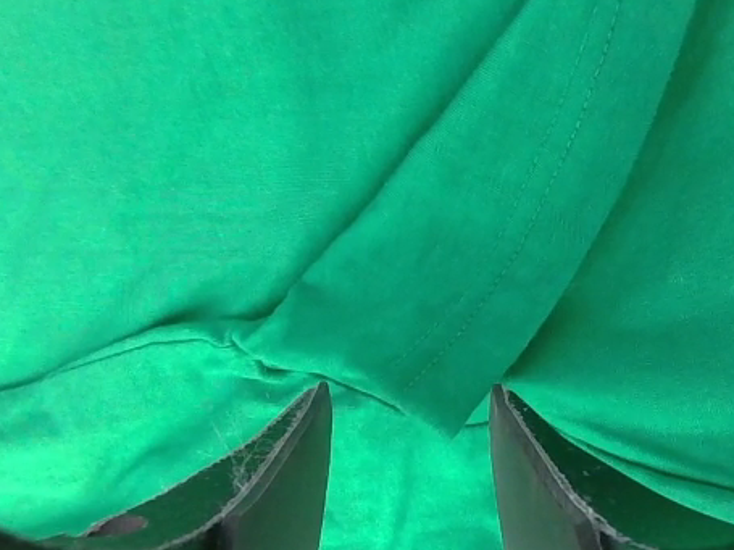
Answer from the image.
* **farthest of the point at (x=333, y=350) and the point at (x=621, y=81):** The point at (x=333, y=350).
* **farthest of the point at (x=392, y=112) and the point at (x=726, y=266):** The point at (x=392, y=112).
* **the point at (x=558, y=404) camera depth:** 0.171 m.
* **the point at (x=337, y=354) camera range:** 0.185 m.
* **the point at (x=326, y=94) camera distance:** 0.174 m.
